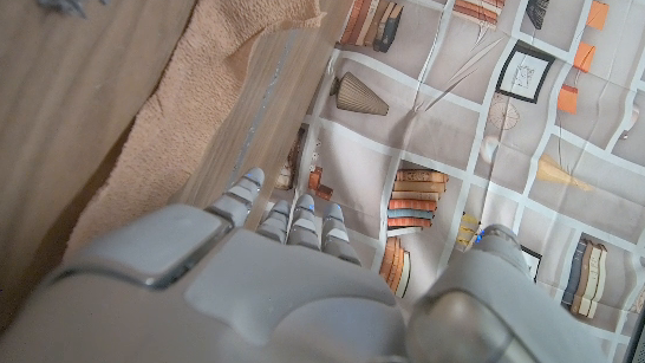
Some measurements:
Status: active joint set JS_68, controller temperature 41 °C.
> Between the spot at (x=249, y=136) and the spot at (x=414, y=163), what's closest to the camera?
spot at (x=249, y=136)
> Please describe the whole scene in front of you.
My light grey hand reaches in from the bottom of the view, with its fingers over a wrinkled sheet printed with shelves, books and ornaments. To the left, a tan, textured cloth lies on a brown wood-grain surface.
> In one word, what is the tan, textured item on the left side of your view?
Cloth
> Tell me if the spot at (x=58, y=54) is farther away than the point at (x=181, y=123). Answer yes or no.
no
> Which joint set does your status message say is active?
The active joint set is JS_68.
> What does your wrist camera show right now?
My pale robotic hand is over a creased printed sheet, with a tan piece of cloth lying on a wooden surface beside it.
